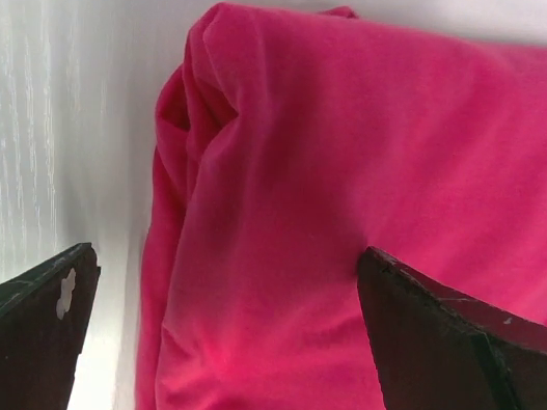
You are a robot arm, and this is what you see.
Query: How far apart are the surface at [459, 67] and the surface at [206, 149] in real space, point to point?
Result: roughly 83 mm
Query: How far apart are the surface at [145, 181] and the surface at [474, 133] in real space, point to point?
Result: roughly 112 mm
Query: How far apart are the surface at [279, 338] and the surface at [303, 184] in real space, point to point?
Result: roughly 55 mm
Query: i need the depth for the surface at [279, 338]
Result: roughly 154 mm
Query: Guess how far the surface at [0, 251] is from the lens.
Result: roughly 138 mm
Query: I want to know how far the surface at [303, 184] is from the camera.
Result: roughly 135 mm
